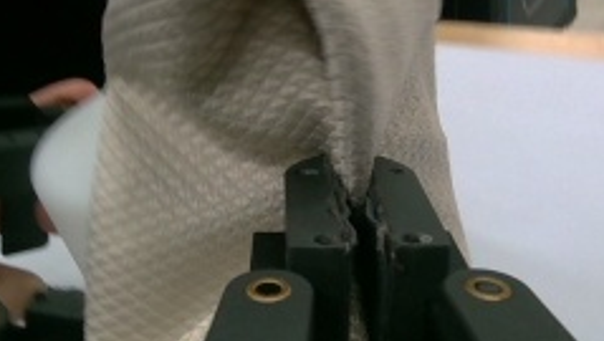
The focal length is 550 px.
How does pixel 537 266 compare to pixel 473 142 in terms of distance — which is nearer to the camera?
pixel 537 266

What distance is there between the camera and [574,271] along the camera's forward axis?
0.753 ft

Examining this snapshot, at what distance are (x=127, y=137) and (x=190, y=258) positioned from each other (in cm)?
2.6

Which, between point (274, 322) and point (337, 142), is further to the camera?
point (337, 142)

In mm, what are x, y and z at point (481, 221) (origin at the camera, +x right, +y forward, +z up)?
(87, 267, -25)

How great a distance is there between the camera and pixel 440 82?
40.0 centimetres

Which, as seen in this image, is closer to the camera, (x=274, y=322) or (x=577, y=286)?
(x=274, y=322)

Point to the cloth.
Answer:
(271, 61)

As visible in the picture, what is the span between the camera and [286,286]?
7.2 centimetres

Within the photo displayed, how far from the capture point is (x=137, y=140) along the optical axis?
0.102 meters

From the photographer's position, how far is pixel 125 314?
9.9 cm

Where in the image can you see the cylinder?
[61,175]

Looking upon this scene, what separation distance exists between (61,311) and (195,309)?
0.139ft

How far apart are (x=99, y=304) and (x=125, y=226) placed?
0.015m

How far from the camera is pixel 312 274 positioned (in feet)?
0.251

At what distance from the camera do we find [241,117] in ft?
0.327

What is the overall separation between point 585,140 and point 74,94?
0.262 m

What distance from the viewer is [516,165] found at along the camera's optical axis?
0.298 meters

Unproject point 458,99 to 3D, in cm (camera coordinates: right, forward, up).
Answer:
(10.6, 37.2, 4.8)
